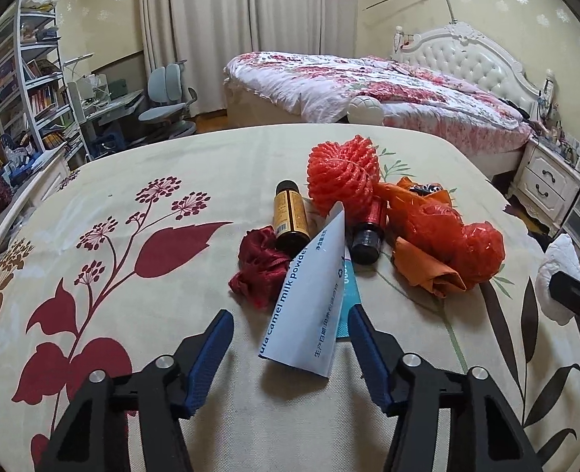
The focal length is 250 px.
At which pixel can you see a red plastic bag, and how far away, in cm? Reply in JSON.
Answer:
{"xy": [448, 239], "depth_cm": 12.6}

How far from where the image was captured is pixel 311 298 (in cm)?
11.2

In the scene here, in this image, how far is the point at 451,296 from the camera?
0.463 ft

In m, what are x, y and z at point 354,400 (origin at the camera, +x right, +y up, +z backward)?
(0.033, -0.081, -0.101)

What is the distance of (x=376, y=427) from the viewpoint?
8.9 cm

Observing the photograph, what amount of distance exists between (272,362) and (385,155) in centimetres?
27.5

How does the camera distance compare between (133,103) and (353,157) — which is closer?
(353,157)

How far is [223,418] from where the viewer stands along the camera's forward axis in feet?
0.31

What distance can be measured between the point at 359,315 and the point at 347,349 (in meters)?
0.03

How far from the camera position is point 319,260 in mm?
121

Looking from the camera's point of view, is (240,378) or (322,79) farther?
(322,79)

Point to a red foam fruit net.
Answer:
(343, 178)

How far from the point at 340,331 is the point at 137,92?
254.3 centimetres

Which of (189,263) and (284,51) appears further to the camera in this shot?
(284,51)

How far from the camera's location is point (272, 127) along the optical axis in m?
0.36

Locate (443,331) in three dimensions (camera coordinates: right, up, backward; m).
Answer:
(0.096, -0.057, -0.124)

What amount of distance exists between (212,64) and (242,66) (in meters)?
1.12

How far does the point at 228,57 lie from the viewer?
2100 mm

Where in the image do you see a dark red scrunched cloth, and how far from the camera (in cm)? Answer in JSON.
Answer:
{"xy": [256, 271], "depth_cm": 14.1}

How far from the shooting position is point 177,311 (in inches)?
5.54

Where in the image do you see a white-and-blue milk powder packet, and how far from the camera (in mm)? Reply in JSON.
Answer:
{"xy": [311, 299], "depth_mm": 112}
